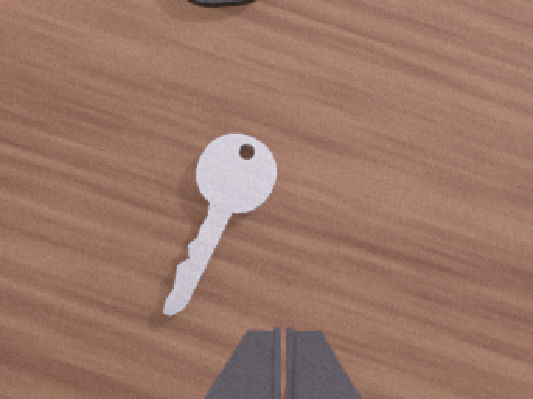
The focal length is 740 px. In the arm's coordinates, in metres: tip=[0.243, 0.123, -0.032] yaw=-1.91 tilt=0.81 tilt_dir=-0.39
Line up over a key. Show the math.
Key: pixel (226, 197)
Going straight down, the gripper lands at: (270, 328)
Error right in the image ≈ -0.012 m
Error up in the image ≈ 0.031 m
Image right, in the arm's axes = (cos(yaw), sin(yaw)) = (cos(-1.91), sin(-1.91)) = (-0.333, -0.943)
Image up, in the arm's axes = (-sin(yaw), cos(yaw)) = (0.943, -0.333)
Move = error right × image right + error up × image up = -0.012 × (-0.333, -0.943) + 0.031 × (0.943, -0.333) = (0.033, 0.001) m
Target = tip + move = (0.243, 0.123) + (0.033, 0.001) = (0.276, 0.124) m
Distance to move = √(0.033² + 0.001²) = 0.033 m
Lined up to begin with (within 0.02 m)? 0.033 ≥ 0.02, so no
